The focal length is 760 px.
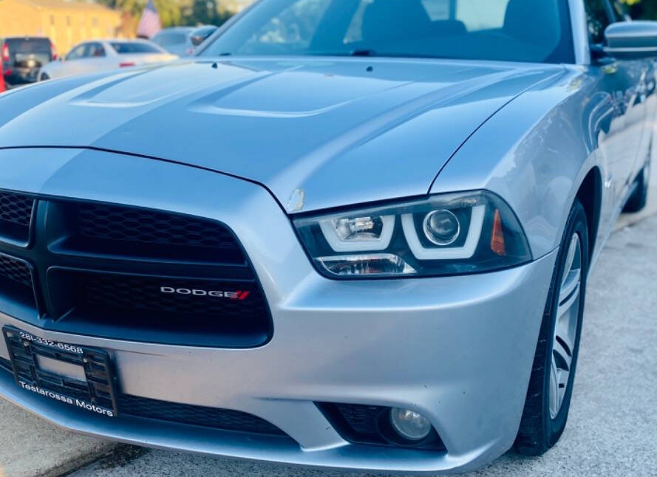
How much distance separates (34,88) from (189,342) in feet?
4.58

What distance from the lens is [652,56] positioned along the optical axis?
2991 mm

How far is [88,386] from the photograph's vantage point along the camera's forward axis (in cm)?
179

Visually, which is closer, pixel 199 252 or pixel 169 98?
pixel 199 252

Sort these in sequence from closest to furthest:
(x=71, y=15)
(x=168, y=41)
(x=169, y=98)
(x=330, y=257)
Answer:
(x=330, y=257)
(x=169, y=98)
(x=168, y=41)
(x=71, y=15)

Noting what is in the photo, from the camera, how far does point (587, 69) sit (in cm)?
278

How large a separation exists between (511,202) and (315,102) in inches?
26.8

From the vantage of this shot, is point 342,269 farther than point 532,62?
No

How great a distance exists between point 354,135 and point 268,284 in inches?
18.5

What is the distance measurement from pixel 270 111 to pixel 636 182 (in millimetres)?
3599

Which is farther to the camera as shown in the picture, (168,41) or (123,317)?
(168,41)

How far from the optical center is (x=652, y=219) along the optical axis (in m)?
5.29

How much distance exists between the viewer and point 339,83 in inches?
93.0

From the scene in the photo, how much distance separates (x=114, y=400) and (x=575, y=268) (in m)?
1.39

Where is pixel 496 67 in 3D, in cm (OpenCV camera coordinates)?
(58, -60, 267)

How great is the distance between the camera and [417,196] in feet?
5.35

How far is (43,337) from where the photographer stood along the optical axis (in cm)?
178

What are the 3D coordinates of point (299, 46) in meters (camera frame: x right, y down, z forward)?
(-0.12, -0.81, 3.24)

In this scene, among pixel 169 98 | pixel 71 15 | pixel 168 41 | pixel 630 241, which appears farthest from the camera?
pixel 71 15

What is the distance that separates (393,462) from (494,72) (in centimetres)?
143

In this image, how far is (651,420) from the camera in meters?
2.45

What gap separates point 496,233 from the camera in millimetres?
1662

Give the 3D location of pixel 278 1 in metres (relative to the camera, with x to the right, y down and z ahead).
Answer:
(-0.24, -1.14, 3.65)
